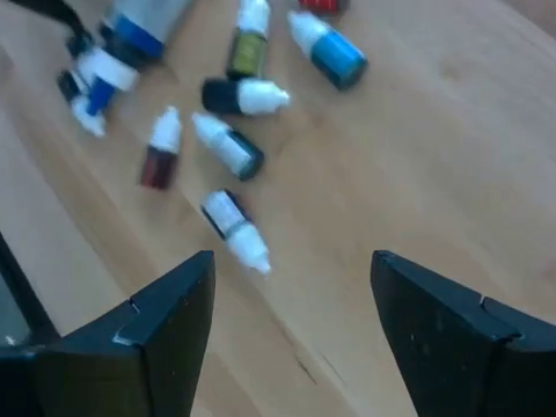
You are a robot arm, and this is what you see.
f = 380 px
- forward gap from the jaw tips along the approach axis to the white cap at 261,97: 10.1 cm.
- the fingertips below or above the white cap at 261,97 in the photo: Below.
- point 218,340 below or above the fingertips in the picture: Below.
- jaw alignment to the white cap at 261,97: 1.3 cm left / 4.1 cm up.
